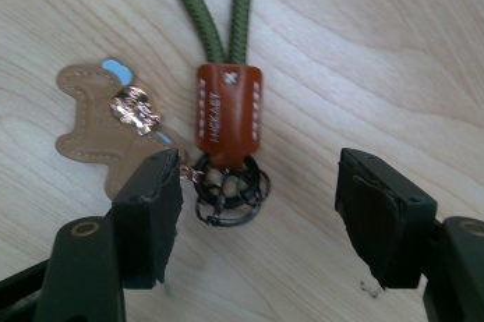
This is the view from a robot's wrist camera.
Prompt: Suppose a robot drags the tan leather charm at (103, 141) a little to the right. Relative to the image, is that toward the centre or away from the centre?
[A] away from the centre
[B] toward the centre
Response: [B] toward the centre

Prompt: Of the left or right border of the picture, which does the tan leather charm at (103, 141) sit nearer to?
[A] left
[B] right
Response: [A] left

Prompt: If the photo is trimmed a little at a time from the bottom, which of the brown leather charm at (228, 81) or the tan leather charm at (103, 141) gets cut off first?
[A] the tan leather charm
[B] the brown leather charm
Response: [A] the tan leather charm

